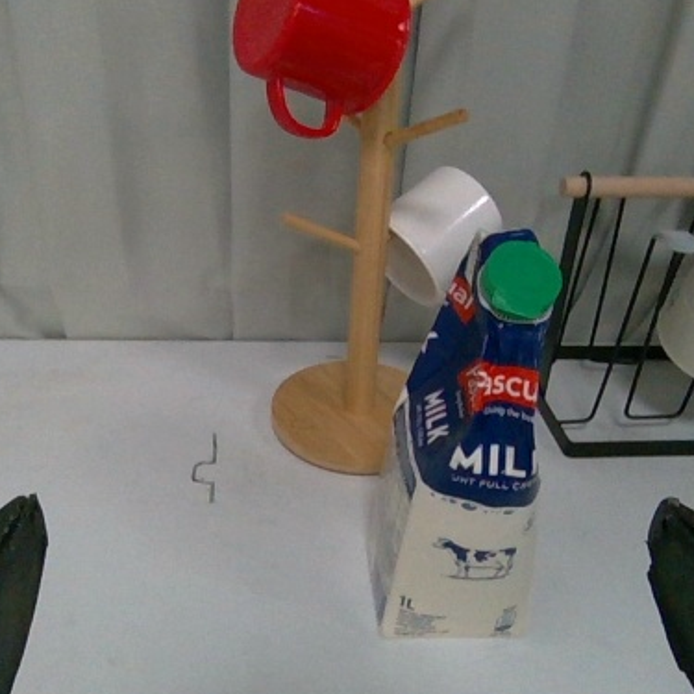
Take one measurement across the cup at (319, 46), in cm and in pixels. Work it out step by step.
True span ~ 8.9 cm
Edge pixels: (234, 18), (395, 72)
Span in pixels = sqrt((395 - 234)**2 + (72 - 18)**2) = 170 px
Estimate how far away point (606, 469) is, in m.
0.499
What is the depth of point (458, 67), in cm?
48.7
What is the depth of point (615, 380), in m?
0.582
